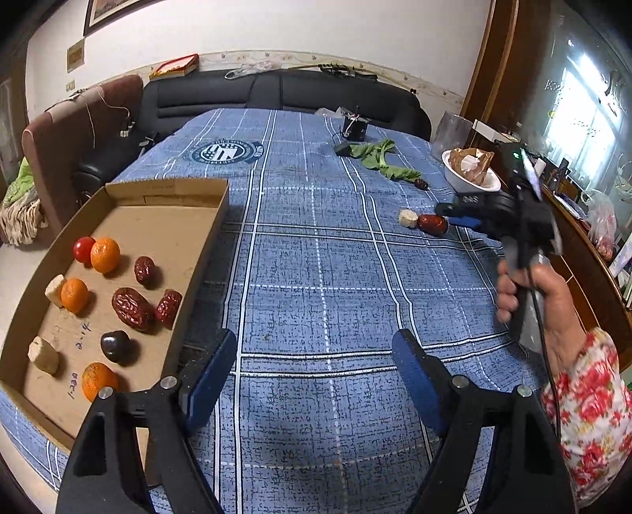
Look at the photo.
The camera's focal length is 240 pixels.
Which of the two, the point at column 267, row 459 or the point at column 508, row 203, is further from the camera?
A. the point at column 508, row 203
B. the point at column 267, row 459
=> A.
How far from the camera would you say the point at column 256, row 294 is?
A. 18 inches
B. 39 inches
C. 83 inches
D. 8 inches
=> D.
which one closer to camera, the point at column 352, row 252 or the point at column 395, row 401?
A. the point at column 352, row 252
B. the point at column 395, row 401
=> B.
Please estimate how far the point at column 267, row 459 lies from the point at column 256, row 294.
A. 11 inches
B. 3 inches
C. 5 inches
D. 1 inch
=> C.
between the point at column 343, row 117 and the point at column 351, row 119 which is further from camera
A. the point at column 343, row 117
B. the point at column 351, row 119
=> A.
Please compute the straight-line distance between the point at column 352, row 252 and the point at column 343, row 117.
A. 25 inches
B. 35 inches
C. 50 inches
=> B.
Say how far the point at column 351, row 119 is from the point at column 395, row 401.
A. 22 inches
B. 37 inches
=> A.
